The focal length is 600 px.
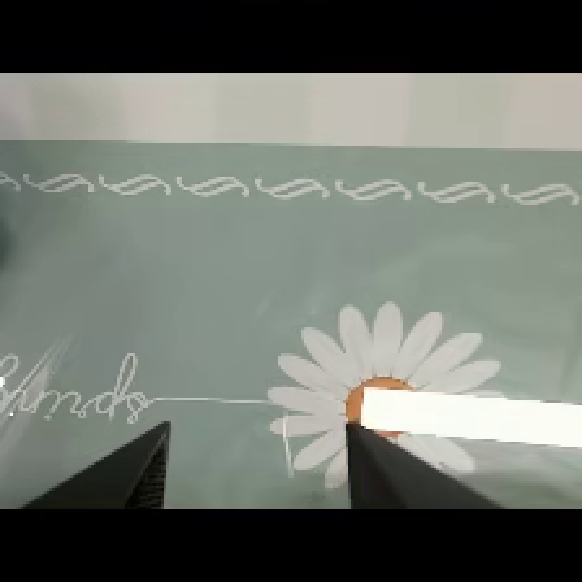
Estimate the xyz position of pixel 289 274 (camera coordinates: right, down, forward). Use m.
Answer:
(0.018, -0.024, 0.283)

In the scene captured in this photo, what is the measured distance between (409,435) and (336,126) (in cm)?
16.5

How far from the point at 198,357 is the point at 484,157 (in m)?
0.164

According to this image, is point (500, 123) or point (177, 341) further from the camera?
point (177, 341)

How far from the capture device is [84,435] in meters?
0.339

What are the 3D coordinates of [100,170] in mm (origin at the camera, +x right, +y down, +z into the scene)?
(-69, -69, 268)

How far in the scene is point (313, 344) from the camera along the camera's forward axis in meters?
0.299

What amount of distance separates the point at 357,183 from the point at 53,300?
160mm

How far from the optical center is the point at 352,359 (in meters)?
0.301

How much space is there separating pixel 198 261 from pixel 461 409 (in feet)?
0.506

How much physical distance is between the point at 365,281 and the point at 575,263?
93 mm

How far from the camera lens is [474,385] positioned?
301 millimetres

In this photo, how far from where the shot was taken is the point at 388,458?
161 mm

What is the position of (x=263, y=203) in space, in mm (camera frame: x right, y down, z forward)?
(5, -54, 269)

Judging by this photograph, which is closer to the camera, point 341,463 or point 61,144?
point 61,144

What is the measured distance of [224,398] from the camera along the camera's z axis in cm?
32.0

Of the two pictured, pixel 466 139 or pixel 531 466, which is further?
pixel 531 466

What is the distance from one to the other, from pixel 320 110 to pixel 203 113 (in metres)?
0.049

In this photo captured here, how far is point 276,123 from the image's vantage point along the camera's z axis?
252 millimetres

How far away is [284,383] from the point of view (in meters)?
0.311

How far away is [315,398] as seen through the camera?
1.031ft
